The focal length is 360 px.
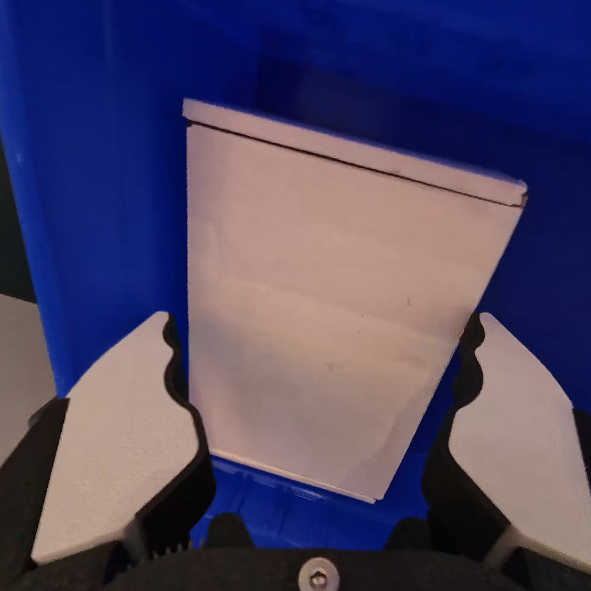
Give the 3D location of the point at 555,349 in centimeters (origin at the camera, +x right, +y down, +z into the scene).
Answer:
(13.1, 2.8, 16.5)

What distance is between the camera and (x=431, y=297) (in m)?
0.12

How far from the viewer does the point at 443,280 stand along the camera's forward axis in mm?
115

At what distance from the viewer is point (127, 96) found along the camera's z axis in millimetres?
102

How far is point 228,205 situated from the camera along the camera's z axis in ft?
0.41

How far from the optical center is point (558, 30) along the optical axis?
6.6 centimetres

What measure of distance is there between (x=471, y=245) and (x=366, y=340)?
0.05 metres

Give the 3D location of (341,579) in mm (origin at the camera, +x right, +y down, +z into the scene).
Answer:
(7, 40, 45)

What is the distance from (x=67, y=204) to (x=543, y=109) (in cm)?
13.9

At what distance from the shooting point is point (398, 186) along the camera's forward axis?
0.11m

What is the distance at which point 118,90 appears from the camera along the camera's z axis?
3.92 inches

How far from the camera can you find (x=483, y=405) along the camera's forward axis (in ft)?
0.26

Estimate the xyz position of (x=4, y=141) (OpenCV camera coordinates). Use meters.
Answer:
(-0.061, -0.032, 0.085)

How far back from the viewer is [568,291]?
154mm

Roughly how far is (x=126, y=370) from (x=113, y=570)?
49 millimetres

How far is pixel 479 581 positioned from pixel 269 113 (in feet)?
0.55
